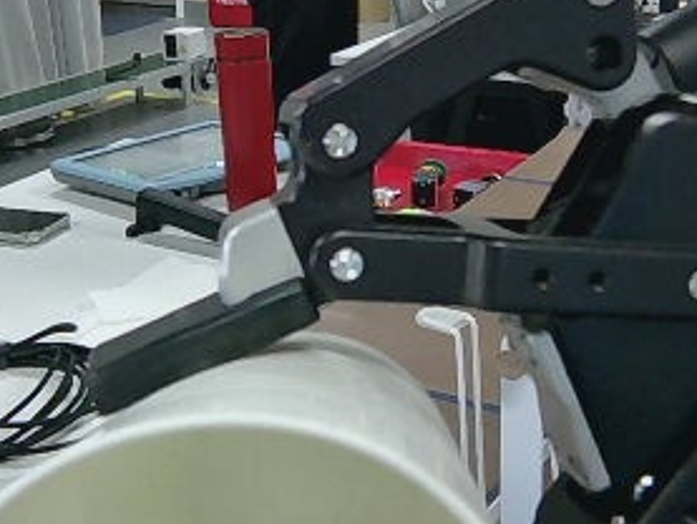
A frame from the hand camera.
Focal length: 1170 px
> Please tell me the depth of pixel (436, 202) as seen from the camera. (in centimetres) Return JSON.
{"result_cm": 136.8}
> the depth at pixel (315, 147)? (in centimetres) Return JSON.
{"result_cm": 17.9}
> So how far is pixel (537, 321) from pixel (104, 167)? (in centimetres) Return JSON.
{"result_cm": 137.6}
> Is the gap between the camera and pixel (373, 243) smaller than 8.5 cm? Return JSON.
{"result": false}
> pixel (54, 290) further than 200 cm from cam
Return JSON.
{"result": false}
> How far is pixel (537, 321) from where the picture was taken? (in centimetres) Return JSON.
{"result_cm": 19.1}
